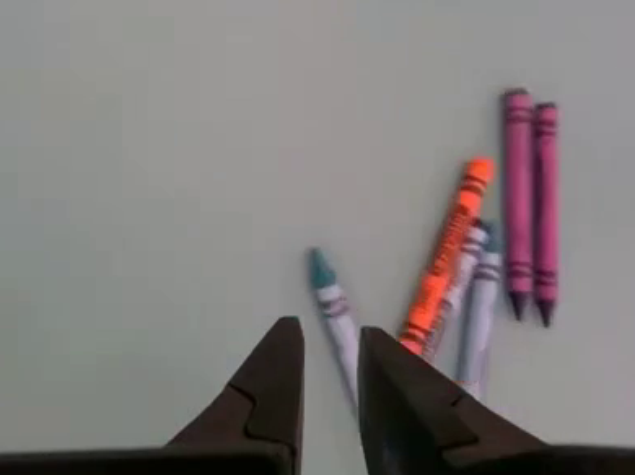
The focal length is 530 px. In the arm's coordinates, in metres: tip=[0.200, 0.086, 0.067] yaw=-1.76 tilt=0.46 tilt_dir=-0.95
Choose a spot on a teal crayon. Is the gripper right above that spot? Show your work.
Teal crayon: at (331, 316)
Going straight down, the gripper lands at: (256, 314)
Gap right in the image ≈ 0.024 m
Gap up in the image ≈ -0.001 m
Image right, in the arm's axes = (cos(yaw), sin(yaw)) = (cos(-1.76), sin(-1.76)) = (-0.188, -0.982)
Image up, in the arm's axes = (-sin(yaw), cos(yaw)) = (0.982, -0.188)
Move = gap right * image right + gap up * image up = 0.024 * (-0.188, -0.982) + (-0.001) * (0.982, -0.188) = (-0.005, -0.023) m
Goal = tip + move = (0.200, 0.086) + (-0.005, -0.023) = (0.195, 0.063) m
Length of the move = sqrt((-0.005)^2 + (-0.023)^2) = 0.024 m
Lined up (within 0.02 m)? 0.024 >= 0.02, so no
